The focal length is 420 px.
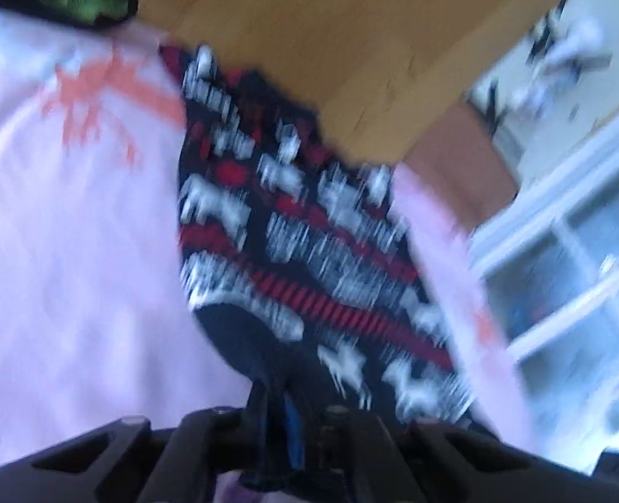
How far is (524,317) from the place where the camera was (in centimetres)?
84.5

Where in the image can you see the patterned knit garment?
(299,221)

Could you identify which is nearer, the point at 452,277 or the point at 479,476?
the point at 479,476

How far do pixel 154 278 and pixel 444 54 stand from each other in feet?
2.019

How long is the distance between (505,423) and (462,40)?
1.934 ft

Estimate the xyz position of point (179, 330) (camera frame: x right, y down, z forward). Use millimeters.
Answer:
(-64, 39, 199)

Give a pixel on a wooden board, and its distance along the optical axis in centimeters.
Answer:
(326, 21), 55.2 centimeters

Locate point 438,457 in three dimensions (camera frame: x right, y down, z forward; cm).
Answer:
(2.7, 4.1, 7.5)

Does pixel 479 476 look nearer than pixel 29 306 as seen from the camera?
Yes

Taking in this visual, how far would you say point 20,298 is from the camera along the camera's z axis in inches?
5.59

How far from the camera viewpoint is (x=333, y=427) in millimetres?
99

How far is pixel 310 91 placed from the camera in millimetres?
628

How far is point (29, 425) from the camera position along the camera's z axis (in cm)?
11.4

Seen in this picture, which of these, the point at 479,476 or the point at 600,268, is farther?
the point at 600,268

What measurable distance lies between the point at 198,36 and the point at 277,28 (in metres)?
0.111

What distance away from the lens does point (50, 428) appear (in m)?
0.119

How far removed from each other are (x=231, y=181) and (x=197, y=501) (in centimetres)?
28.8

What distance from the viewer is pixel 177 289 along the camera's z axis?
0.217m

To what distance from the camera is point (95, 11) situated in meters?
0.311
